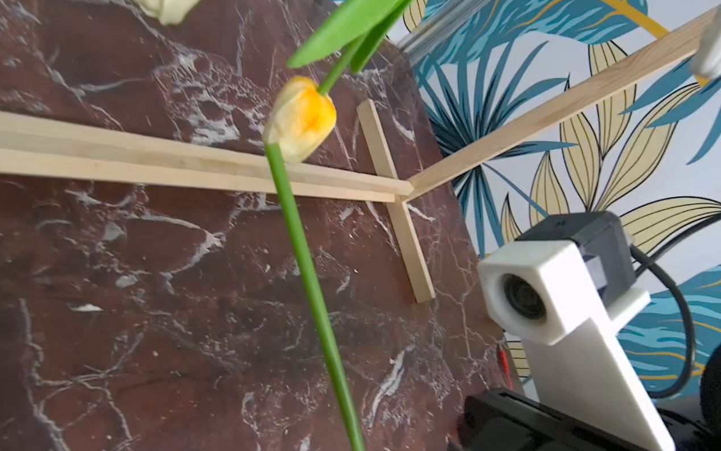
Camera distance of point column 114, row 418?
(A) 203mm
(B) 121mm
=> (A)
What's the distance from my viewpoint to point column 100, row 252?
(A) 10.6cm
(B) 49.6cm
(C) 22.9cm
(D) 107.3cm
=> (C)
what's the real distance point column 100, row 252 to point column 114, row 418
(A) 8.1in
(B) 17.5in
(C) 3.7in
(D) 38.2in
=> (C)
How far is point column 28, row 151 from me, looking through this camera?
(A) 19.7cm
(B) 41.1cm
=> (A)
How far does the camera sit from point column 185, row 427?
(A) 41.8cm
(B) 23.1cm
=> (B)
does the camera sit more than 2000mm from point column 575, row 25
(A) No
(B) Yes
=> (A)
